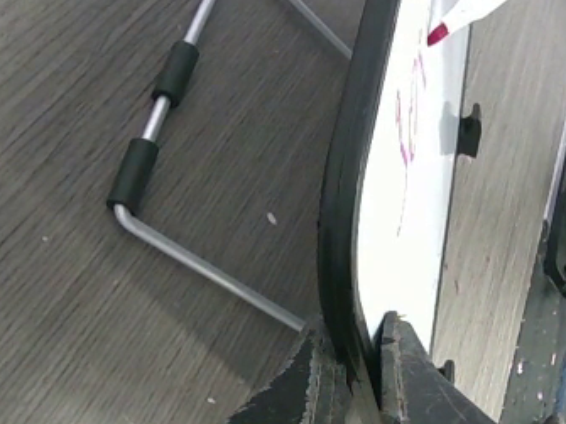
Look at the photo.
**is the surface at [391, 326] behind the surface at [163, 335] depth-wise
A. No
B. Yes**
A

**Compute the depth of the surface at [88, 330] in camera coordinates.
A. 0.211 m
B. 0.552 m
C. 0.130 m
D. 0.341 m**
A

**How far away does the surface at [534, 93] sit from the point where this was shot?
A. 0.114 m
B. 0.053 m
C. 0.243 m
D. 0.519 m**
D

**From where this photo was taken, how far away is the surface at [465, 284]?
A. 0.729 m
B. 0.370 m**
B

